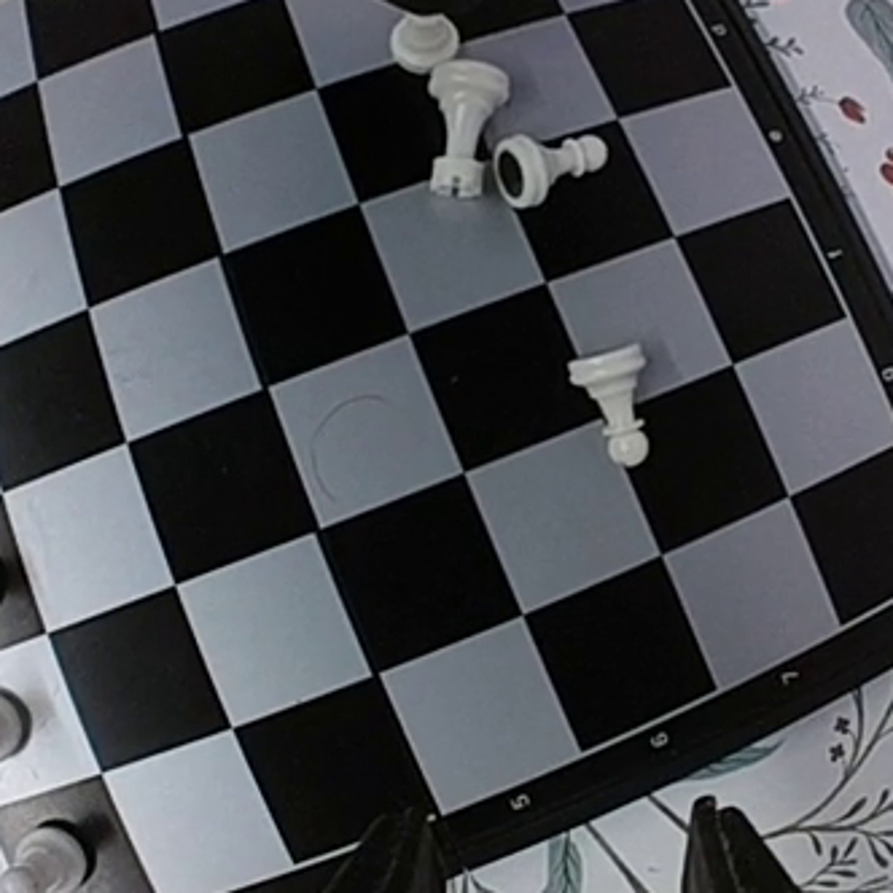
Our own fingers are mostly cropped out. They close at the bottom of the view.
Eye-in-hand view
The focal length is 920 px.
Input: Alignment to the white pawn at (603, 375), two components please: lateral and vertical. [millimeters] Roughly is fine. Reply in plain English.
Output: Correction is 11 millimeters right and 11 millimeters up.
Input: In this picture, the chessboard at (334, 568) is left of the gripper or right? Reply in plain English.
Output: left
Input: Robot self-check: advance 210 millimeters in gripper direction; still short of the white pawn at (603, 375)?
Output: no
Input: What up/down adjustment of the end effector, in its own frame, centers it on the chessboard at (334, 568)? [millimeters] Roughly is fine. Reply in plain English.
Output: Go 24 millimeters down.
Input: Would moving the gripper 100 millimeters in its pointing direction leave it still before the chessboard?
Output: no
